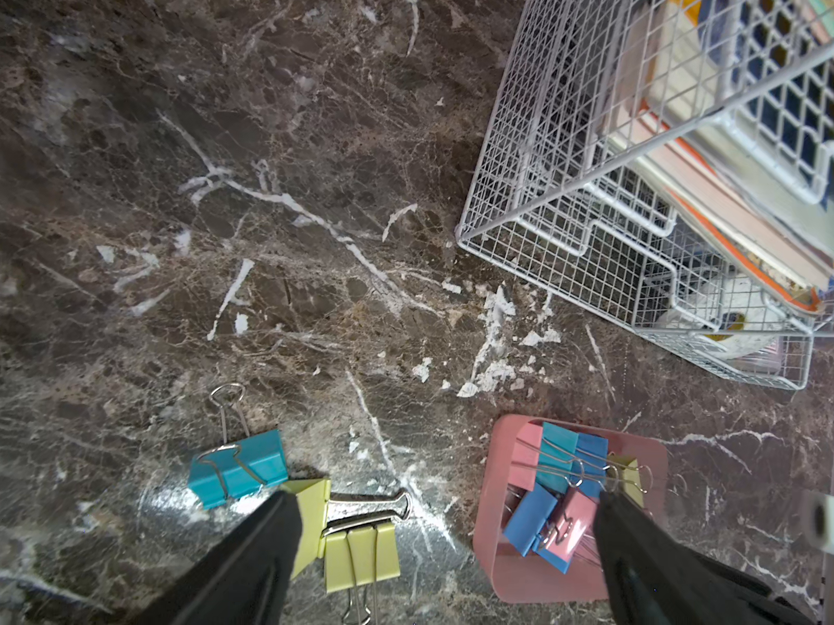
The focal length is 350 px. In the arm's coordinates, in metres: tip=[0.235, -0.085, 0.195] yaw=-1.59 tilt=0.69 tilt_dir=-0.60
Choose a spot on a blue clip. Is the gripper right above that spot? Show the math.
Blue clip: pixel (237, 467)
Going straight down, the gripper lands at: (346, 405)
Offset right in the picture ≈ -0.066 m
Offset up in the picture ≈ -0.027 m
Picture right, in the arm's axes = (cos(yaw), sin(yaw)) = (cos(-1.59), sin(-1.59)) = (-0.019, -1.000)
Picture up, in the arm's axes = (-sin(yaw), cos(yaw)) = (1.000, -0.019)
Move = offset right · picture right + offset up · picture up = -0.066 · (-0.019, -1.000) + (-0.027) · (1.000, -0.019) = (-0.026, 0.067) m
Target = tip + move = (0.235, -0.085) + (-0.026, 0.067) = (0.209, -0.018) m
Length of the move = √((-0.026)² + 0.067²) = 0.072 m
Lined up (within 0.02 m)? 0.072 ≥ 0.02, so no
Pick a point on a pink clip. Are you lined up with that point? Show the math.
Pink clip: pixel (574, 517)
Going straight down, the gripper lands at: (346, 405)
Offset right in the picture ≈ 0.191 m
Offset up in the picture ≈ -0.099 m
Picture right, in the arm's axes = (cos(yaw), sin(yaw)) = (cos(-1.59), sin(-1.59)) = (-0.019, -1.000)
Picture up, in the arm's axes = (-sin(yaw), cos(yaw)) = (1.000, -0.019)
Move = offset right · picture right + offset up · picture up = 0.191 · (-0.019, -1.000) + (-0.099) · (1.000, -0.019) = (-0.103, -0.189) m
Target = tip + move = (0.235, -0.085) + (-0.103, -0.189) = (0.132, -0.274) m
Length of the move = √((-0.103)² + (-0.189)²) = 0.215 m
Lined up (within 0.02 m)? 0.215 ≥ 0.02, so no
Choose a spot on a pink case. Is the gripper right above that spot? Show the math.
Pink case: pixel (526, 580)
Going straight down, the gripper lands at: (346, 405)
Offset right in the picture ≈ 0.152 m
Offset up in the picture ≈ -0.148 m
Picture right, in the arm's axes = (cos(yaw), sin(yaw)) = (cos(-1.59), sin(-1.59)) = (-0.019, -1.000)
Picture up, in the arm's axes = (-sin(yaw), cos(yaw)) = (1.000, -0.019)
Move = offset right · picture right + offset up · picture up = 0.152 · (-0.019, -1.000) + (-0.148) · (1.000, -0.019) = (-0.151, -0.149) m
Target = tip + move = (0.235, -0.085) + (-0.151, -0.149) = (0.084, -0.234) m
Length of the move = √((-0.151)² + (-0.149)²) = 0.212 m
Lined up (within 0.02 m)? 0.212 ≥ 0.02, so no
